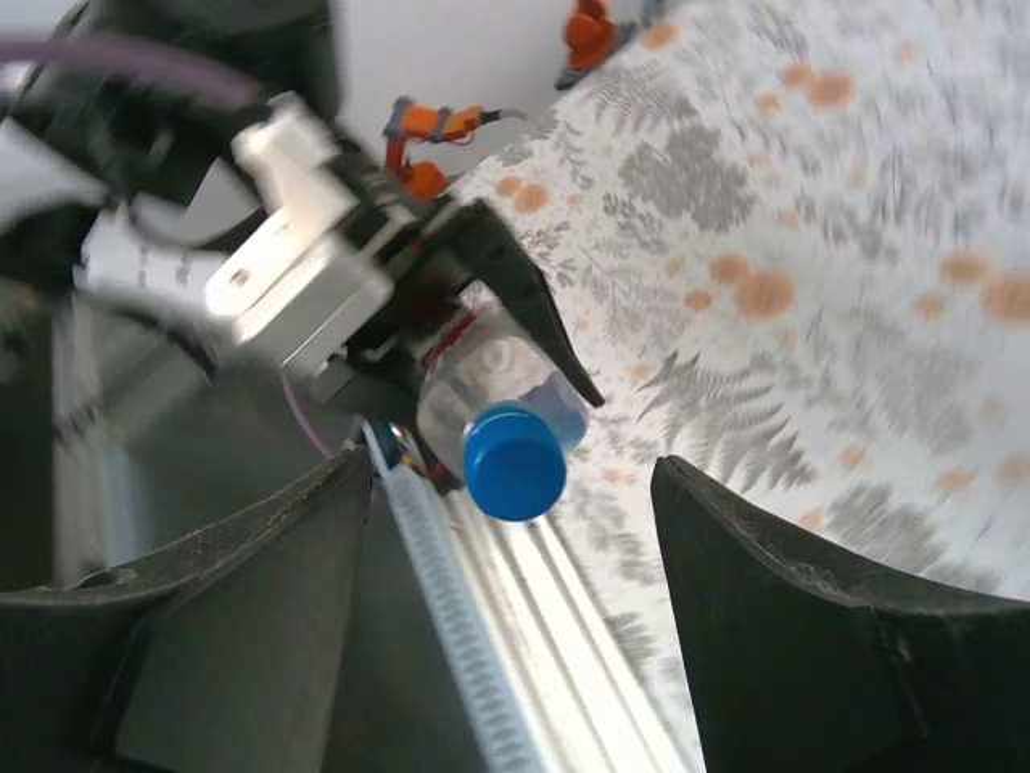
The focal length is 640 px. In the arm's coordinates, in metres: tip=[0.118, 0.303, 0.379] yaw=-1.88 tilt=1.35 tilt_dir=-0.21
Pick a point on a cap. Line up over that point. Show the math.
Cap: at (515, 464)
Where the gripper would land: (740, 621)
Gap right in the image ~ -0.013 m
Gap up in the image ~ 0.012 m
Image right, in the arm's axes = (cos(yaw), sin(yaw)) = (cos(-1.88), sin(-1.88)) = (-0.304, -0.953)
Image up, in the arm's axes = (-sin(yaw), cos(yaw)) = (0.953, -0.304)
Move = gap right * image right + gap up * image up = -0.013 * (-0.304, -0.953) + 0.012 * (0.953, -0.304) = (0.015, 0.009) m
New position = tip + move = (0.118, 0.303) + (0.015, 0.009) = (0.133, 0.312) m
Distance to move = sqrt(0.015**2 + 0.009**2) = 0.017 m
Lined up already (within 0.02 m)? 0.017 < 0.02, so yes
